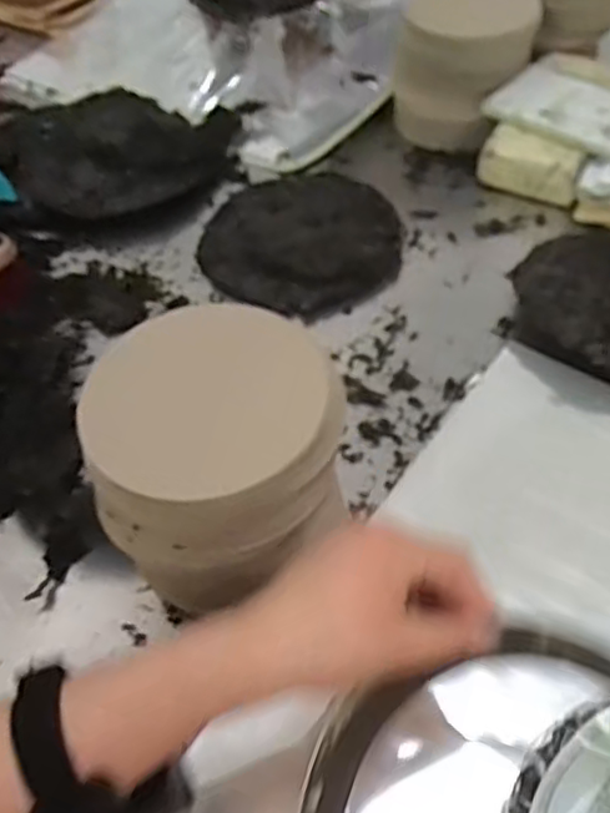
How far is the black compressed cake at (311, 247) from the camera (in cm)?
74.5
